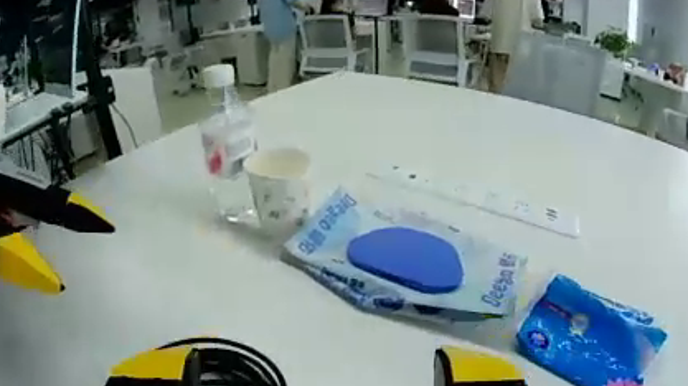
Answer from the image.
After a quarter turn clockwise of the image, which of the paper cup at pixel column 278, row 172 or the blue-and-white pack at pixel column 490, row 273 lies closer to the left edge? the blue-and-white pack
Suppose someone pokes the white cap at pixel column 218, row 75 so it slides left in the picture; does it go toward the centre or away from the centre of the frame? away from the centre
If this photo were rotated a quarter turn counterclockwise, would the bottle at pixel column 230, row 141 end up below or above the blue-and-white pack? below
In top-left-origin pixel coordinates, would checking whether the y of the blue-and-white pack exceeds the y of the power strip return true? yes
If x increases rightward in the image, is the image x of the bottle at pixel column 230, row 141 minus the image x of the blue-and-white pack positive or negative? negative
Suppose the picture is drawn on a screen starting at its top row. Which shows up first, the power strip or the bottle at pixel column 230, row 141? the bottle
